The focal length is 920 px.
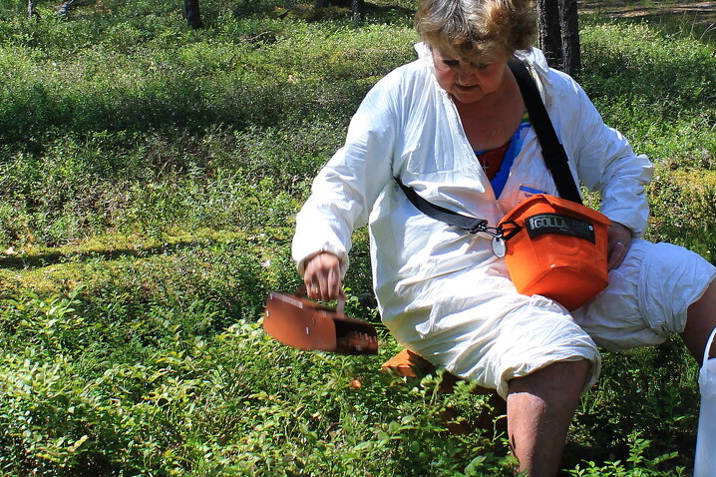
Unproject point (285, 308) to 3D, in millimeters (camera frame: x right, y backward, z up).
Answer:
(-216, -2802, -211)

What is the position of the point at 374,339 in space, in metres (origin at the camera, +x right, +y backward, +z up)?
(0.05, -2.88, -0.31)

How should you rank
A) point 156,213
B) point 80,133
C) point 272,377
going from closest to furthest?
point 272,377 → point 156,213 → point 80,133

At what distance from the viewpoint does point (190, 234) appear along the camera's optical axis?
6.10 m

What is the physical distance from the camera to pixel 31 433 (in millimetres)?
3151

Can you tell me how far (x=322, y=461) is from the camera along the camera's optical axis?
2.79 m

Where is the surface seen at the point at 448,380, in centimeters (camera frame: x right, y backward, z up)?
(32, -330, -51)

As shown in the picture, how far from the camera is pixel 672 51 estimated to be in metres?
11.1

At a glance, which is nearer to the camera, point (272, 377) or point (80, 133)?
point (272, 377)

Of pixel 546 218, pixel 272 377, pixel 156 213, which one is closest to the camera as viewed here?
pixel 546 218

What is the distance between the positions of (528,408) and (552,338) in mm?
221

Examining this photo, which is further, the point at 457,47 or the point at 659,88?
the point at 659,88

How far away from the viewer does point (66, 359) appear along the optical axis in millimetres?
3601

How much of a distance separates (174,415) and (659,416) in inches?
68.4

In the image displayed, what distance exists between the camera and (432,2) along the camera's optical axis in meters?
3.13

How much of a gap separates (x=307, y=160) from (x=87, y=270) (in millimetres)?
2385

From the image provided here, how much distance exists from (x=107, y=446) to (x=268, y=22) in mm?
12384

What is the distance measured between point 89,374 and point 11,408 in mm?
479

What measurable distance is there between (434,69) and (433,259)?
0.68 meters

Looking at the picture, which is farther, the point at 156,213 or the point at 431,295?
the point at 156,213

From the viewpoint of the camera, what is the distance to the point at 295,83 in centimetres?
1049

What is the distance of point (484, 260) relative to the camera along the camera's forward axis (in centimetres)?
309

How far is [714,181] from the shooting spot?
616cm
